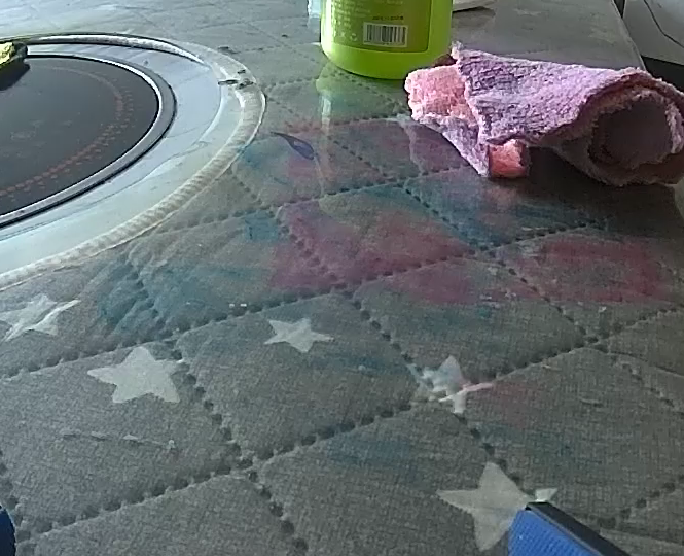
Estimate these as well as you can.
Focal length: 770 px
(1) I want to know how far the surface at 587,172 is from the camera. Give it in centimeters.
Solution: ~29.5 cm.
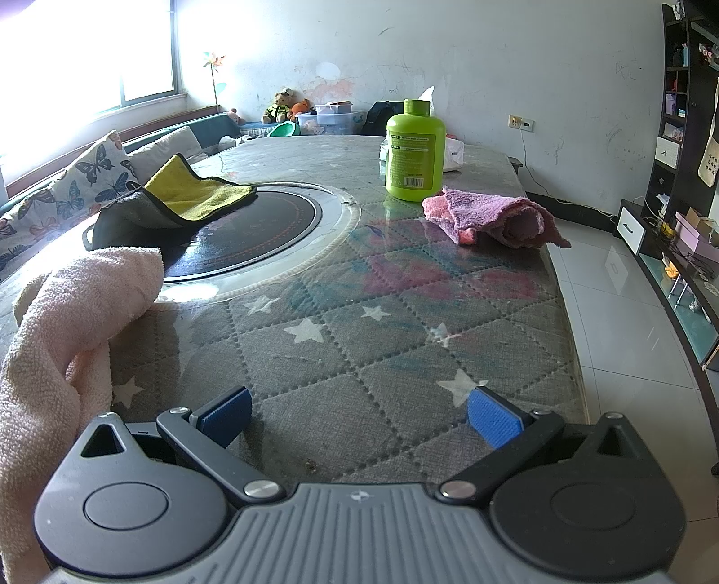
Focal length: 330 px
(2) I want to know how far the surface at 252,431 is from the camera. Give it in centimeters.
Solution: ~14.7 cm.
